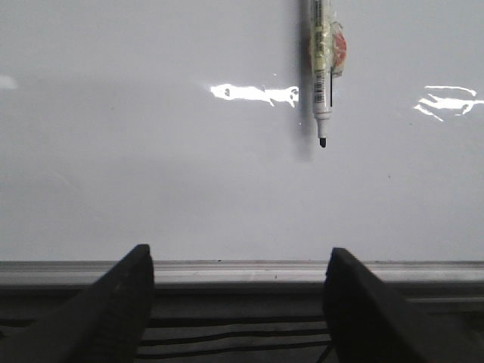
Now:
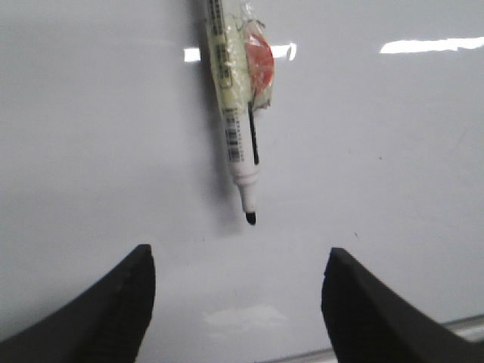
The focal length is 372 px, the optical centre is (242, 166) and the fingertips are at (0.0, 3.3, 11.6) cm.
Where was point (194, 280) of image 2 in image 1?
[276, 186]
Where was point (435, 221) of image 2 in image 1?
[448, 176]
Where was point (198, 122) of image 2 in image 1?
[294, 83]
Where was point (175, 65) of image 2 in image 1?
[284, 47]
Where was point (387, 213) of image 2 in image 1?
[413, 164]
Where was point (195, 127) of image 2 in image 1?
[291, 86]
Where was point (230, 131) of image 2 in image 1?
[317, 83]
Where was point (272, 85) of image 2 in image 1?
[343, 66]
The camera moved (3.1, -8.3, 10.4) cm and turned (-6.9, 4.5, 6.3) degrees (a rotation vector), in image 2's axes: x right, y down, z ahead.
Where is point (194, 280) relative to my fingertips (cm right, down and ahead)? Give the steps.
Match in image 1: (276, 186)
Lens distortion: small
Corrected for the turn = (276, 186) rotated by (6.9, -4.5, -6.3) degrees = (246, 139)
Parallax in y = 139 - 280 = -141 px
Pixels from centre = 139 - 166 = -27 px
Depth = (focal length × move down - pixels from centre × move ahead) / parallax = (372 × (-8.3) - (-27) × 10.4) / (-141) = (-3087.6 - (-280.8)) / (-141) = -2806.8 / (-141) = 19.9 cm
Right of the camera = (x - centre x) × depth / focal length = (194 - 242) × 19.9 / 372 = -2.6 cm
Down from the camera = (y - centre y) × depth / focal length = (280 - 166) × 19.9 / 372 = 6.1 cm
From the fingertips = (right, down, depth) - fingertips = (-2.6, 6.1, 19.9) - (0.0, 3.3, 11.6) = (-2.6, 2.8, 8.3) cm
Between the fingers? no
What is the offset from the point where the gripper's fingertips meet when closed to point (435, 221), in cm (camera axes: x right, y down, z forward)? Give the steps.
Match in image 1: (448, 176)
Lens distortion: small
Corrected for the turn = (448, 176) rotated by (6.9, -4.5, -6.3) degrees = (410, 111)
Parallax in y = 111 - 221 = -110 px
Pixels from centre = 111 - 166 = -55 px
Depth = (focal length × move down - pixels from centre × move ahead) / parallax = (372 × (-8.3) - (-55) × 10.4) / (-110) = (-3087.6 - (-572)) / (-110) = -2515.6 / (-110) = 22.9 cm
Right of the camera = (x - centre x) × depth / focal length = (435 - 242) × 22.9 / 372 = 11.9 cm
Down from the camera = (y - centre y) × depth / focal length = (221 - 166) × 22.9 / 372 = 3.4 cm
From the fingertips = (right, down, depth) - fingertips = (11.9, 3.4, 22.9) - (0.0, 3.3, 11.6) = (11.9, 0.1, 11.3) cm
Between the fingers? no
